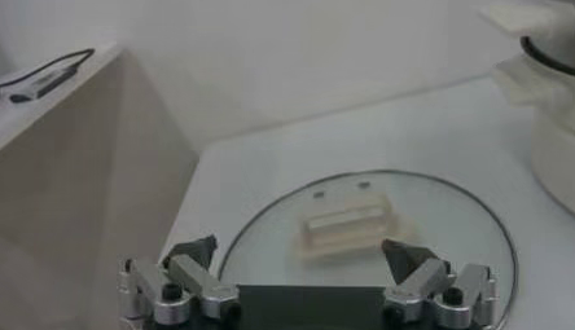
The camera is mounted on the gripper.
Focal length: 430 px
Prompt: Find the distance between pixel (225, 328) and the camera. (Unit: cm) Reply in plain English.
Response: Pixel (225, 328) sits 14.4cm from the camera.

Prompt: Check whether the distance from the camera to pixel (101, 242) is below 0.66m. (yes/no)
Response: No

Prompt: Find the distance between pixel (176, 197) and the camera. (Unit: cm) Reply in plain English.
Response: Relative to the camera, pixel (176, 197) sits at a depth of 80.6cm.

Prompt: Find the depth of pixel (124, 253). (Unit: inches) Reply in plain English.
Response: From the lens, pixel (124, 253) is about 34.8in away.

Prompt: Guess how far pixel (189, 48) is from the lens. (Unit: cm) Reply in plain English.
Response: The camera sees pixel (189, 48) at a depth of 65.5cm.

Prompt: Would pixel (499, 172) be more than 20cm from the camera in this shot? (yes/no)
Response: Yes

